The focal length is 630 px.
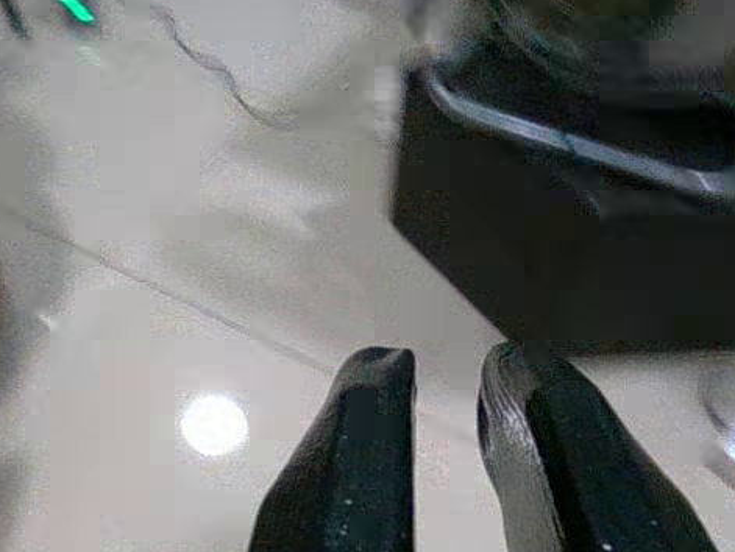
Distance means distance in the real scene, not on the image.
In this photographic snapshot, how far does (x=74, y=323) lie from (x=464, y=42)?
722mm

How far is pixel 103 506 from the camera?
807mm

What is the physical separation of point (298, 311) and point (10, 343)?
16.92 inches

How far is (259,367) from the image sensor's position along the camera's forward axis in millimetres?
943

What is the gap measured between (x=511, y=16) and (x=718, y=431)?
65.3 cm

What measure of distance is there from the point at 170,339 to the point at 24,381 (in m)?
0.208

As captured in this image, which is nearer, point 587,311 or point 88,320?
point 587,311

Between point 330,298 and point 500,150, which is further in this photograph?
point 330,298

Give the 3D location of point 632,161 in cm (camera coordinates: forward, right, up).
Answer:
(76.1, 32.1, 13.9)

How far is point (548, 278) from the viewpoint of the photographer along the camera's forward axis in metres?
0.847

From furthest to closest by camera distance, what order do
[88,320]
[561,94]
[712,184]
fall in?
[88,320] > [561,94] > [712,184]

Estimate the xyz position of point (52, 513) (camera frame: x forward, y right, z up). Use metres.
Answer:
(0.804, -0.401, -0.303)

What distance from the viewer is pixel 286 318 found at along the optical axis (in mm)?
1004

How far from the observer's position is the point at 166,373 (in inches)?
36.74

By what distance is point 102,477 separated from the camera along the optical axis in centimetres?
83.3

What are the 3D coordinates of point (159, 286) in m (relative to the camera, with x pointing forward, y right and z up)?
(1.043, -0.338, -0.019)

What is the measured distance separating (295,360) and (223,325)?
13.3 cm

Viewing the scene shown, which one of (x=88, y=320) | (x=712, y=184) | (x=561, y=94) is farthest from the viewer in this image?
(x=88, y=320)

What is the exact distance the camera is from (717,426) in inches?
35.13

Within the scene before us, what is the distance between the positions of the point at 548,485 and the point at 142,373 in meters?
0.943

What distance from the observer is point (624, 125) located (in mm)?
823

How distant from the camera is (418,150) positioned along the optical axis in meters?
0.973

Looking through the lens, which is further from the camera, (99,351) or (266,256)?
(266,256)
